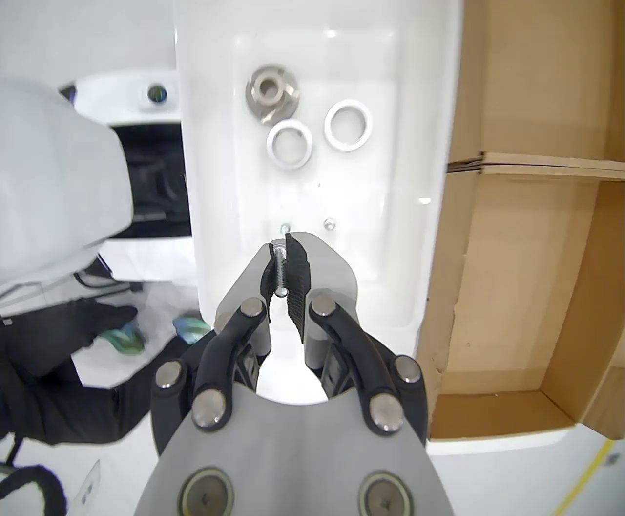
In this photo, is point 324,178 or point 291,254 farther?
point 324,178

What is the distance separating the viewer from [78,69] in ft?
2.813

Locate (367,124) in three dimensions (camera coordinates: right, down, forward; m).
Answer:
(0.069, -0.130, 0.235)

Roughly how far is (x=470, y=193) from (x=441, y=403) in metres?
0.294

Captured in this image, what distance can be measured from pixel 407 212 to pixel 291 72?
197 mm

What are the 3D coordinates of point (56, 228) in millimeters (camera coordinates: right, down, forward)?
(-253, -24, 233)

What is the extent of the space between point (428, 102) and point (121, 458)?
7.574 ft

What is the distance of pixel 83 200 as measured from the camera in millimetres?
257

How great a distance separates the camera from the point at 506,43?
21.0 centimetres

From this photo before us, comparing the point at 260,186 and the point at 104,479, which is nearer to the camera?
the point at 260,186

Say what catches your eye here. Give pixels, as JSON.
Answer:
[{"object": "threaded bolt", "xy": [279, 269]}, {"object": "clear tray", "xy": [209, 195]}]

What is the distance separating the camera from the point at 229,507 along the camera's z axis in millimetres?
43

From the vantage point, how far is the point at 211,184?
274 millimetres

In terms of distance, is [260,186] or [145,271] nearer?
[260,186]

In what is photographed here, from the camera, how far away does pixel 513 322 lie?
295 millimetres

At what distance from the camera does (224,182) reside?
27.4 centimetres

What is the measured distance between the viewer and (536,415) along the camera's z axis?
28.1cm

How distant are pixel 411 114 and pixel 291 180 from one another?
14.6 centimetres
